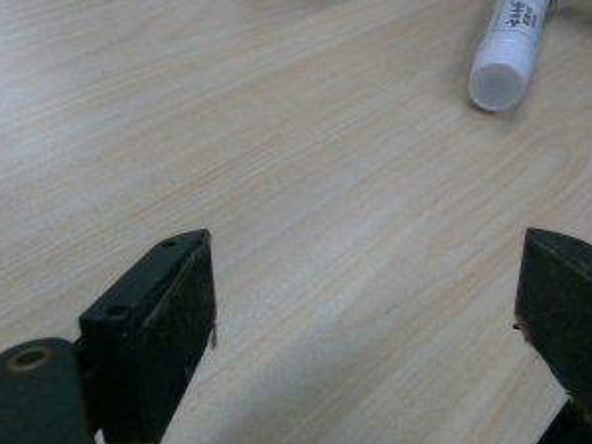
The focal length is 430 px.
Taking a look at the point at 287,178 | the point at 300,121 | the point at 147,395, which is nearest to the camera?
the point at 147,395

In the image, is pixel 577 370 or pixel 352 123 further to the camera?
pixel 352 123

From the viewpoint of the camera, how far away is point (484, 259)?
0.533 ft

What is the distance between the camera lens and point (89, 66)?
8.53 inches

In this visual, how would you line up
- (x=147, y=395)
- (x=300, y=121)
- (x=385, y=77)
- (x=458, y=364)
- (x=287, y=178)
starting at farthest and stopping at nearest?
1. (x=385, y=77)
2. (x=300, y=121)
3. (x=287, y=178)
4. (x=458, y=364)
5. (x=147, y=395)

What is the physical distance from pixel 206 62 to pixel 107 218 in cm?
10.2

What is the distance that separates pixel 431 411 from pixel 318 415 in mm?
35

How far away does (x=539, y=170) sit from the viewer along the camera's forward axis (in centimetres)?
19.3

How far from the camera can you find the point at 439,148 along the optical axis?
197mm

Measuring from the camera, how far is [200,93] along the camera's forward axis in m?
0.210

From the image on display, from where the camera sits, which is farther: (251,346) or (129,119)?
(129,119)

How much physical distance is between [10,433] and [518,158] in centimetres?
20.8

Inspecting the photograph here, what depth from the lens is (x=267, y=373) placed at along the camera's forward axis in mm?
135

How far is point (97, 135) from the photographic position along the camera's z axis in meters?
0.190

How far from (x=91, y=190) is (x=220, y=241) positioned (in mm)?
56

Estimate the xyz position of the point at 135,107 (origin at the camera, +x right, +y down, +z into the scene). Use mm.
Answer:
(-72, -52, 201)

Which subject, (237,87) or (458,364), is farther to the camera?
(237,87)

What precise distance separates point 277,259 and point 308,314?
0.95 inches

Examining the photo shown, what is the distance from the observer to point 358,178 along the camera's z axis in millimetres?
183

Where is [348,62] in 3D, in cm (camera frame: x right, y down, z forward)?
(2.9, -8.7, 23.2)

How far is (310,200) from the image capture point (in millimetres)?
175

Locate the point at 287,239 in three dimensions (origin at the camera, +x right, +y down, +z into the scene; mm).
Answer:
(-3, 7, 164)

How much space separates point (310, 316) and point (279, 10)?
7.67 inches
